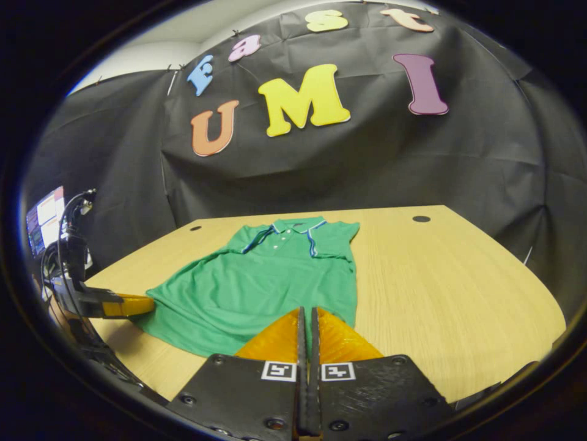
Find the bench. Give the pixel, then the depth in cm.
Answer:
(443,288), 21.9 cm

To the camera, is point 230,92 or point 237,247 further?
point 230,92

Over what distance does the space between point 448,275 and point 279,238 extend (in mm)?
409

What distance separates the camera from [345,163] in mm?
642

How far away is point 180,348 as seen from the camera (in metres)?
0.19

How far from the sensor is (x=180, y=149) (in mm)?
899

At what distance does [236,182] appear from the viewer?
2.773 ft

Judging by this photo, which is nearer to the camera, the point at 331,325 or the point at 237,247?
the point at 331,325

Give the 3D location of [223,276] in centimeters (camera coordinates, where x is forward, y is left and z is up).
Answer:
(37.7, 14.9, -13.1)

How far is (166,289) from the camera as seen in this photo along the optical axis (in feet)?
1.08

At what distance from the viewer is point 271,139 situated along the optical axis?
2.376 ft

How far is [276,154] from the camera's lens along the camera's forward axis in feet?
2.41

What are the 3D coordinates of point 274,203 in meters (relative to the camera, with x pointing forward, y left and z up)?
(0.819, 0.081, 0.083)

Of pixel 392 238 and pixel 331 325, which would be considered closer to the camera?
pixel 331 325

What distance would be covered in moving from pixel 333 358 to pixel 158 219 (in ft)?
3.88

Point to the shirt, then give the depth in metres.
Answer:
(266, 282), 0.344 metres

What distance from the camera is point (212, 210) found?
3.196ft

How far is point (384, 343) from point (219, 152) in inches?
37.88

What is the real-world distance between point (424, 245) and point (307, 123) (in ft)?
1.96
